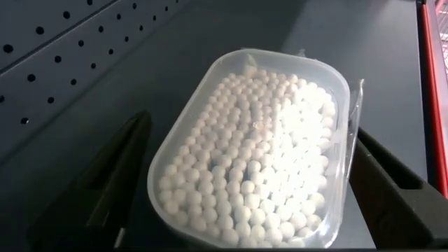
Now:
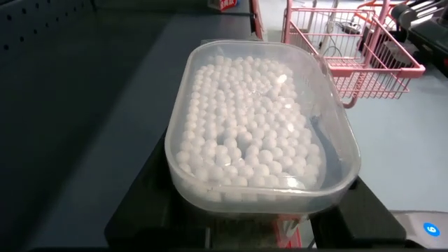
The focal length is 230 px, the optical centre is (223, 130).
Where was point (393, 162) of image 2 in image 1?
out of view
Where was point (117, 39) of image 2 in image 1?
[254, 17]
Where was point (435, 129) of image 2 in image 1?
out of view
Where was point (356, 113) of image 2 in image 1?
out of view
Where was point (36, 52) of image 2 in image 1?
[176, 24]
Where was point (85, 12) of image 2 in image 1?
out of view
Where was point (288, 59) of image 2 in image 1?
moved
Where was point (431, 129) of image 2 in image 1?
out of view
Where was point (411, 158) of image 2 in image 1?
out of view
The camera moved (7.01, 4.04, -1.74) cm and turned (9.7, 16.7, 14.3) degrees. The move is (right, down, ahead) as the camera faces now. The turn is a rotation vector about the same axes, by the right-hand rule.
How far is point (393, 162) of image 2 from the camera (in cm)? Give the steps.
Same point in image 1: out of view, so can't triangulate
Depth ≈ 125.6 cm
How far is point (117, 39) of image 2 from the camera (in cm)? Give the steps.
Same point in image 1: (254, 17)
Lens distortion: small
Without the rotation = (254, 17) rotated by (-9.7, -16.7, -14.3) degrees = (164, 65)
Disparity in x = 164 - 117 = 47 px
Pixels from centre = 164 - 223 = -59 px
Depth = (focal length × move right - pixels from centre × move ahead) / disparity = (230 × 7.01 - (-59) × (-1.74)) / 47 = (1612.3 - 102.66) / 47 = 1509.64 / 47 = 32.1 cm
